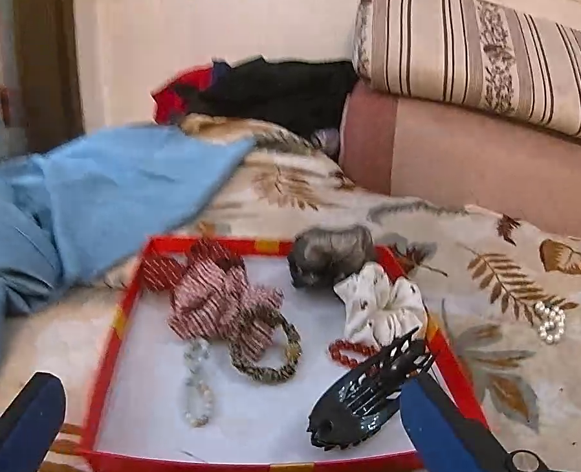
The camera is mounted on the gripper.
- The spot at pixel (x=131, y=306) vs the pink bolster near (x=522, y=171): is the first one farther from the camera? Answer yes or no.
- No
- How far back from the lens is the spot at pixel (x=554, y=111)? A rough figure will do.
- Around 0.57 m
- Please report the distance between the lens and the spot at pixel (x=316, y=191). A rough figure will do.
- Around 0.66 m
- For this image, determine the depth of the spot at pixel (x=211, y=425). A rough figure will do.
- Around 0.24 m
